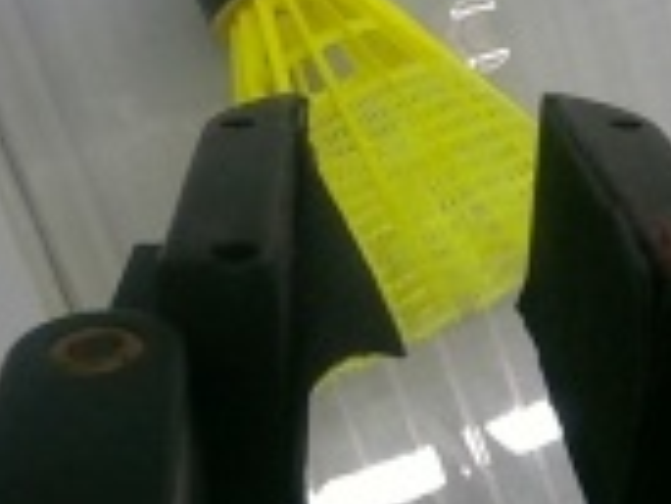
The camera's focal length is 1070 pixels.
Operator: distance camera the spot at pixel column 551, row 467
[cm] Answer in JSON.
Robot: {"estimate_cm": 20.4}
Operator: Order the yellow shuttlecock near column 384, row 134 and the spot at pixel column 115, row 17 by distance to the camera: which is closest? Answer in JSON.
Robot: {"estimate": "yellow shuttlecock near column 384, row 134"}
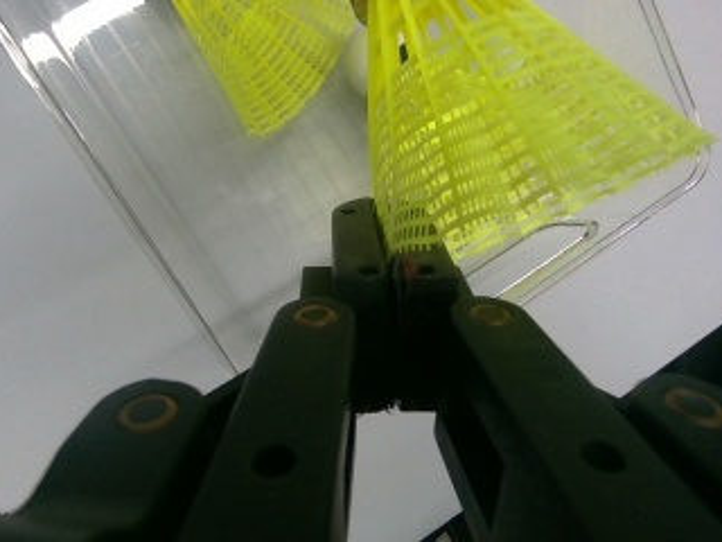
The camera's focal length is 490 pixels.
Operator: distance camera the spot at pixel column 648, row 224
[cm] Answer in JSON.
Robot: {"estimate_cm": 24.3}
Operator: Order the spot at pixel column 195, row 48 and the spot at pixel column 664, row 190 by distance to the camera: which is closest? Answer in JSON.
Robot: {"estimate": "spot at pixel column 195, row 48"}
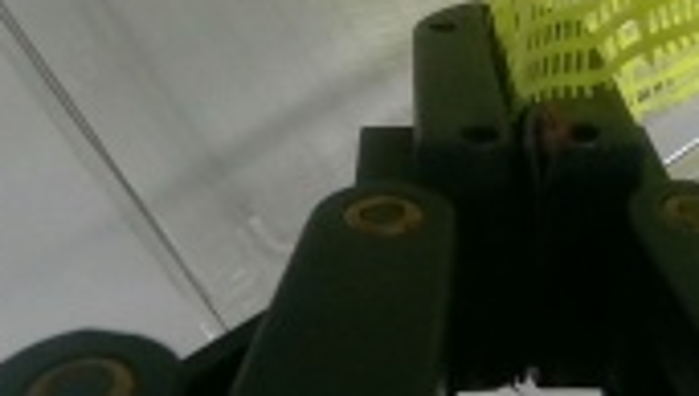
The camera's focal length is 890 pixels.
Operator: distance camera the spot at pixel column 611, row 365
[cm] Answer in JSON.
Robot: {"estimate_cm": 8.9}
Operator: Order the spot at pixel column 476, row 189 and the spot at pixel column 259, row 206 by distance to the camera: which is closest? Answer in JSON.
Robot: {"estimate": "spot at pixel column 476, row 189"}
